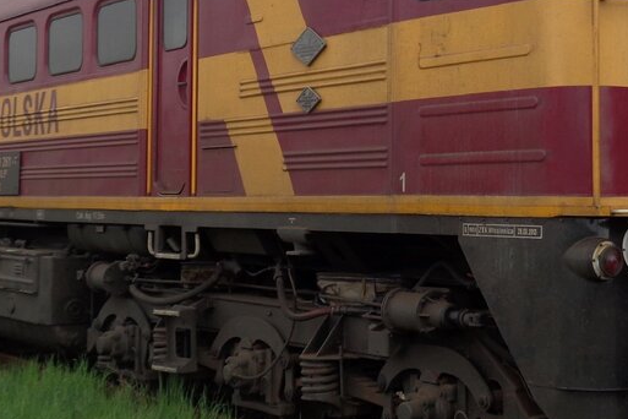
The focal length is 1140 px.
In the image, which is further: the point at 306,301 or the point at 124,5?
the point at 124,5

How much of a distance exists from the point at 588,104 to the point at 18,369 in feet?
20.4

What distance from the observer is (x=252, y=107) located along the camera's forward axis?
7221 mm

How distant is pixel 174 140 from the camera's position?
8018 millimetres

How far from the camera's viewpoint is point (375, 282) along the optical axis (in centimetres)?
645

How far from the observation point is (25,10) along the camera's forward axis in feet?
33.4

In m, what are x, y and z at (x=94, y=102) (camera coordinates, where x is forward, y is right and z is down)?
(9.03, -1.70, -0.84)

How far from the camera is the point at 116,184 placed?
28.6 feet

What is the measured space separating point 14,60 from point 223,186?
382cm

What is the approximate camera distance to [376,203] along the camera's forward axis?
20.2 ft

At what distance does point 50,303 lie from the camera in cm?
958

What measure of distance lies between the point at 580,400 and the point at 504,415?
619 mm

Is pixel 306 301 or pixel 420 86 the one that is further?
pixel 306 301

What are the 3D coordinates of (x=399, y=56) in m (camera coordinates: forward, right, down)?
(6.07, 0.46, -0.81)

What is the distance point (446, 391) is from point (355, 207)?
1102mm

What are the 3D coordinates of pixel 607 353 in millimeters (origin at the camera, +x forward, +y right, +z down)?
(5076, 1314, 643)

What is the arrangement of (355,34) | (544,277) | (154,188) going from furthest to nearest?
1. (154,188)
2. (355,34)
3. (544,277)

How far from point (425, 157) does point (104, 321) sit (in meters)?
4.36

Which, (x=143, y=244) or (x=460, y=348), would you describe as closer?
(x=460, y=348)

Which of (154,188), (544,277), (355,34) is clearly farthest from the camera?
(154,188)

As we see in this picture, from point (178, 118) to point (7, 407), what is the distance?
219cm

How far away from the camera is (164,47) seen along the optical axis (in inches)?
322

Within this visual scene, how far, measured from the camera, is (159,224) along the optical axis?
811 cm
